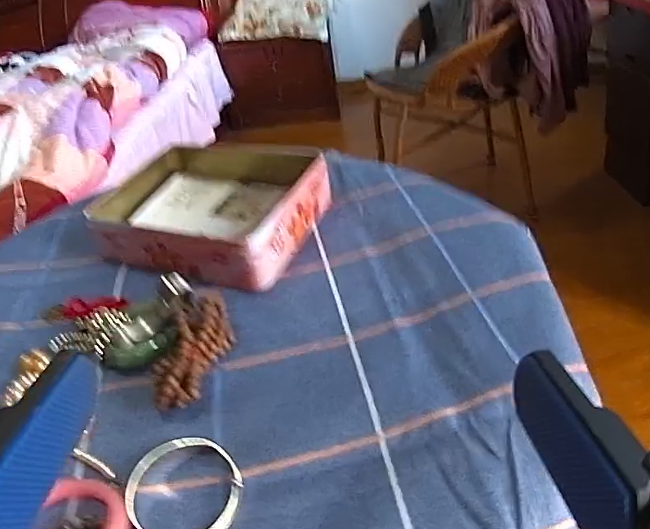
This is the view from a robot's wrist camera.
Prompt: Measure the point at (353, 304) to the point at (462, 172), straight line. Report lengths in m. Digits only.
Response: 1.473

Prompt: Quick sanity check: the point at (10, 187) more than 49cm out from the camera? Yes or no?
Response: yes

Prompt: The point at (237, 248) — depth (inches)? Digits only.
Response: 14.6

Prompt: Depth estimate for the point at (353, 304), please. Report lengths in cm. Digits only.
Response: 36.3

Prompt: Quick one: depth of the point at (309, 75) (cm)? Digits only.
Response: 216.9

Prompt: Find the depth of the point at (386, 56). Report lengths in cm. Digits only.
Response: 246.9

